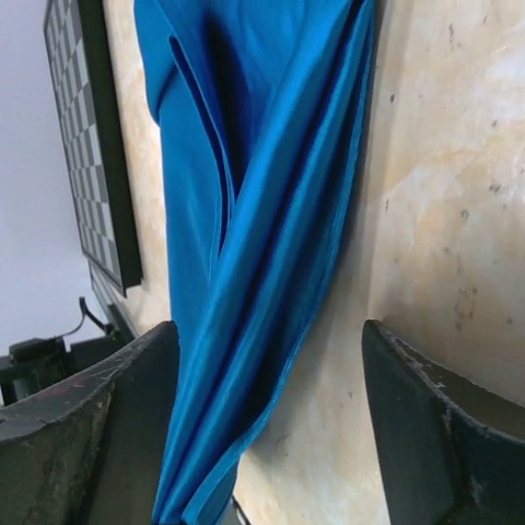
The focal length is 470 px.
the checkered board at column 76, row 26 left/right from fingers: Left by 18cm
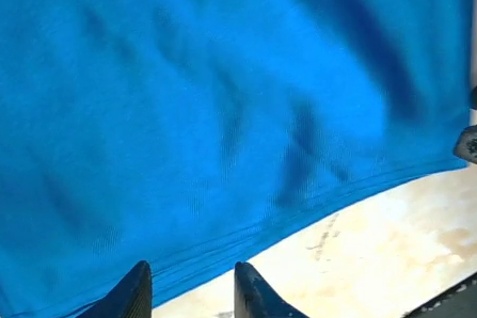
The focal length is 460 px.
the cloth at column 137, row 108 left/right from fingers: Left by 2cm
